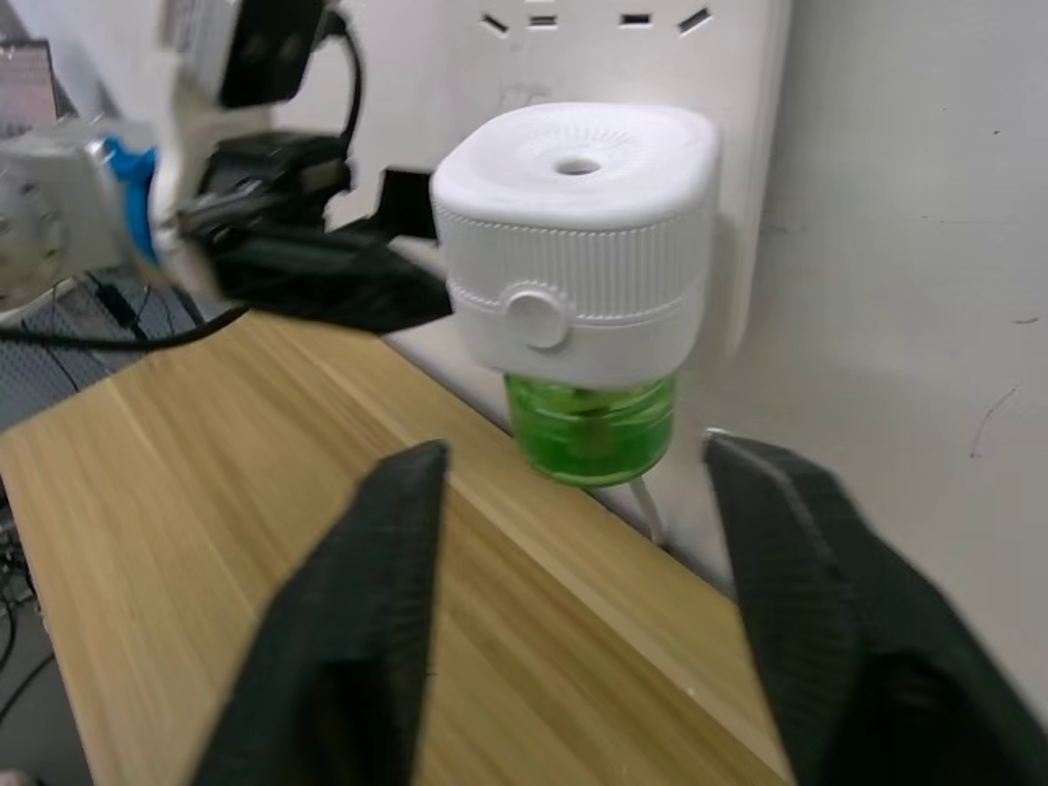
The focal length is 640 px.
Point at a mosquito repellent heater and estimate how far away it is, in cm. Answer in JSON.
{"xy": [577, 208], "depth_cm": 11.3}
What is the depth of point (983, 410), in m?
0.19
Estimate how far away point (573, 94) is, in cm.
18.2
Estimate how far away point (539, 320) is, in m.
0.13
